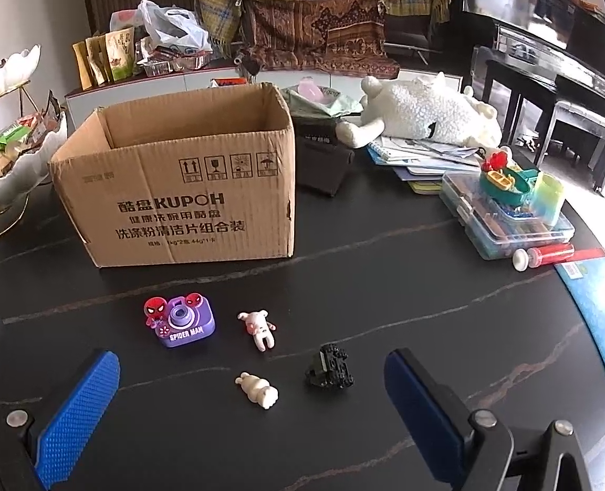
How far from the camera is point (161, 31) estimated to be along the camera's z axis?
117.2 centimetres

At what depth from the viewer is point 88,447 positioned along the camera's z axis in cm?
18.4

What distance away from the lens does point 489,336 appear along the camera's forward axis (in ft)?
0.93

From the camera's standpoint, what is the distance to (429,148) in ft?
1.64

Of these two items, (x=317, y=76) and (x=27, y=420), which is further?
(x=317, y=76)

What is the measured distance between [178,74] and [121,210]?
124.4 cm

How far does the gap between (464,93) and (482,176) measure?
246 mm

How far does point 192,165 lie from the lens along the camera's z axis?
0.25 meters

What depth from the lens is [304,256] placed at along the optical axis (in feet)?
1.17

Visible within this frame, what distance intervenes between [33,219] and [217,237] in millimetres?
376

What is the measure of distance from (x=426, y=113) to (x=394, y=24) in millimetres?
1273

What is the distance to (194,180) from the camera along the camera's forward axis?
26.5 centimetres

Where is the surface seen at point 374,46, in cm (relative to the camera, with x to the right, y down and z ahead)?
(39.9, -99.9, 138.5)

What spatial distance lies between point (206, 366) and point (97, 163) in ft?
0.67

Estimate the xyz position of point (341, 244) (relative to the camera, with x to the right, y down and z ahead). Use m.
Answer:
(0.045, -0.002, 0.373)

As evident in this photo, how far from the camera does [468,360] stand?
264 millimetres

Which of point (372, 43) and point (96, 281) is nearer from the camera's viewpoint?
point (96, 281)

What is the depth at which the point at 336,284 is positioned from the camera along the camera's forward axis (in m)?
0.33

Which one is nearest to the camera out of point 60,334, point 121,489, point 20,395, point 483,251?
point 121,489

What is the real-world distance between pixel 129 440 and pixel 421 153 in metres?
0.54

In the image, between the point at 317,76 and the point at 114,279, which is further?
the point at 317,76

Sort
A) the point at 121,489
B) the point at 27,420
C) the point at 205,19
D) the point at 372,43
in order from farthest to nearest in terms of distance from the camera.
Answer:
the point at 372,43 > the point at 205,19 > the point at 121,489 > the point at 27,420

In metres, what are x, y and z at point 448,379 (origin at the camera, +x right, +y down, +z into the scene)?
(0.135, 0.116, 0.251)
